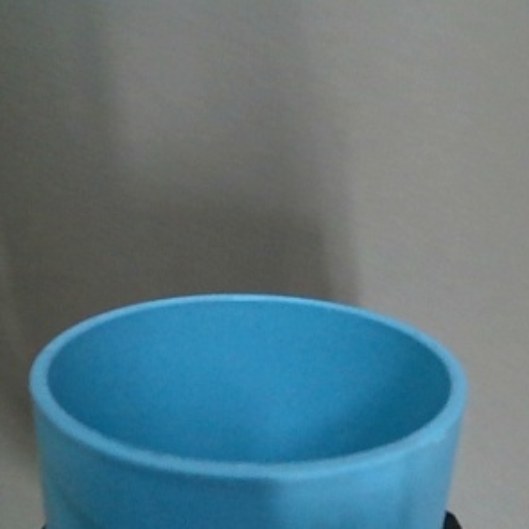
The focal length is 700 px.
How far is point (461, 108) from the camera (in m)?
0.190
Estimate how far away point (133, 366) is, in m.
0.152
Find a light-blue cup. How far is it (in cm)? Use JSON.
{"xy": [248, 447], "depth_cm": 16.8}
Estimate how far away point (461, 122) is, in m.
0.191
